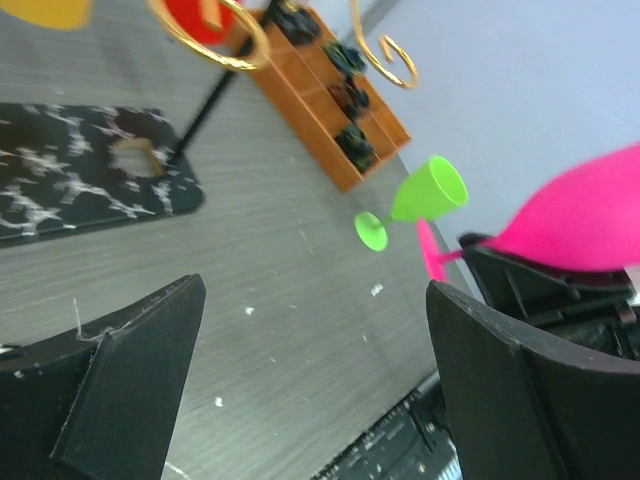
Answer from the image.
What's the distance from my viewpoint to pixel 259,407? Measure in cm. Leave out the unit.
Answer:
41.3
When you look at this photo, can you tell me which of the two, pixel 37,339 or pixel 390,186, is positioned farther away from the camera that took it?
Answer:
pixel 390,186
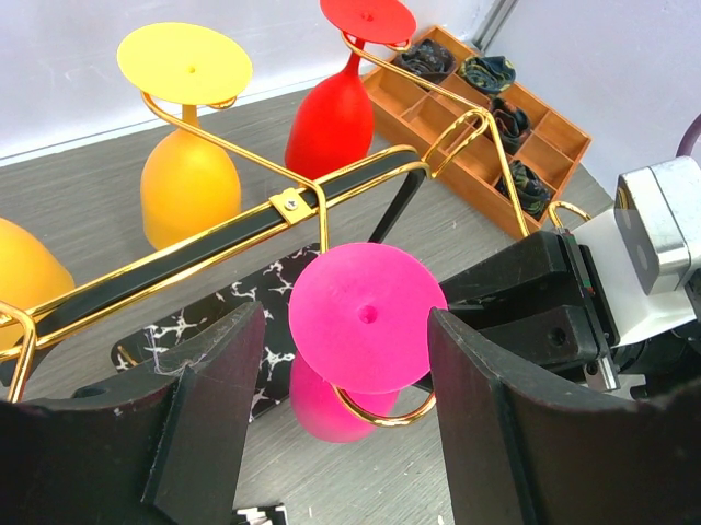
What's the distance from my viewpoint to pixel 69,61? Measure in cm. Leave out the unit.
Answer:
45.8
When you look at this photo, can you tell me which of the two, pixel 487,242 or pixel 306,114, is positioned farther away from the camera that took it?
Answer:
pixel 487,242
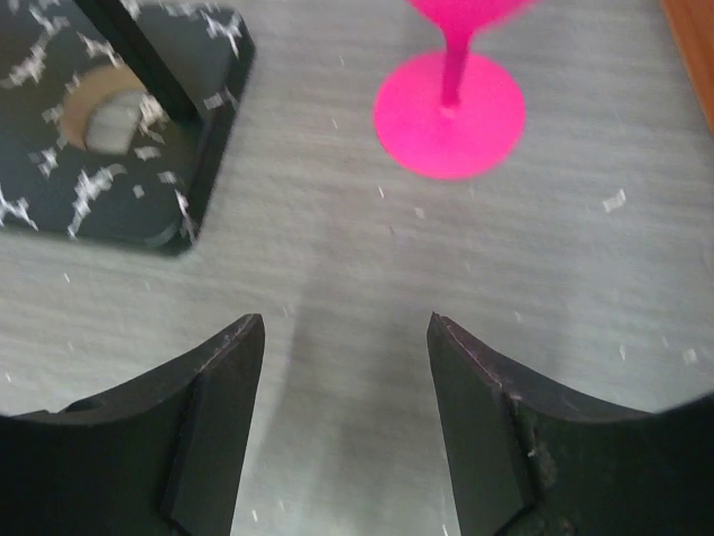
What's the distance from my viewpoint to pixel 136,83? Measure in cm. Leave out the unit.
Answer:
23.5
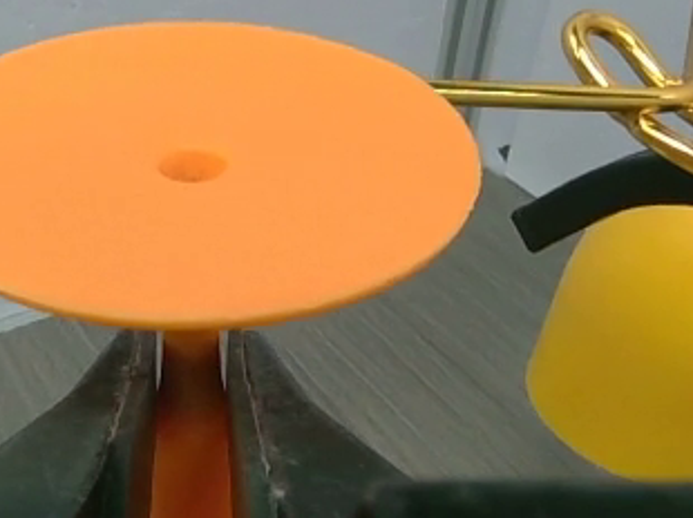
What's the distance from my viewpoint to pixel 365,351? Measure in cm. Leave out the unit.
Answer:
51.3
